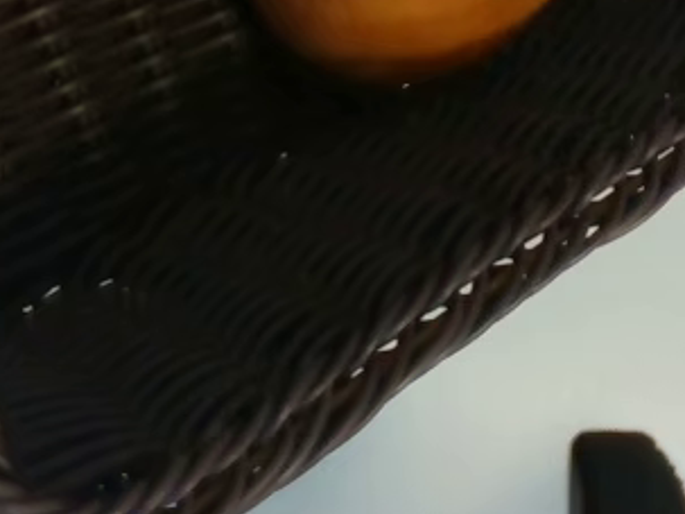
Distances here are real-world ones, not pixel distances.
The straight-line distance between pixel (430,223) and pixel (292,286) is 3 cm.
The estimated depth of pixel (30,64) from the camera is 24 cm.
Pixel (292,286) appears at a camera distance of 23 cm.
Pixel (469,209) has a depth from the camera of 23 cm.
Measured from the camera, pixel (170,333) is 23 cm away.
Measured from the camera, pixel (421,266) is 22 cm away.
